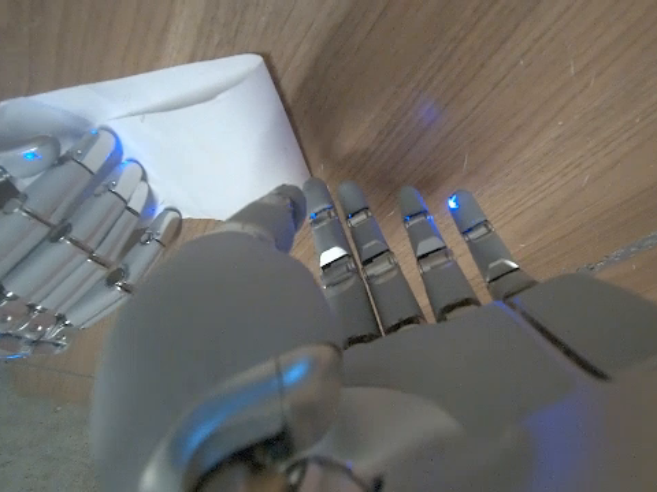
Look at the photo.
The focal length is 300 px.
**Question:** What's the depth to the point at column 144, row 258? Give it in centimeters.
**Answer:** 21.4

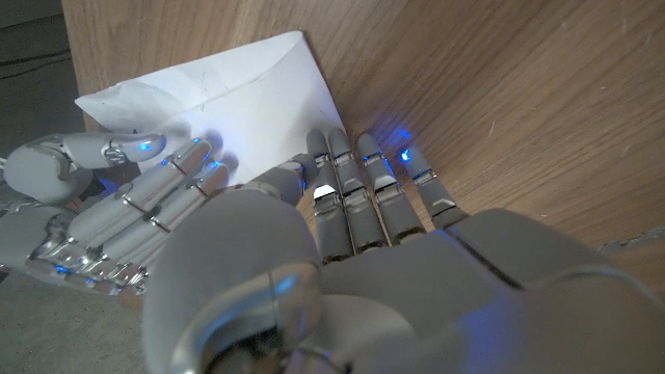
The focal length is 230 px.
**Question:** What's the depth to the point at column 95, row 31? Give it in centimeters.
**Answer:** 16.1

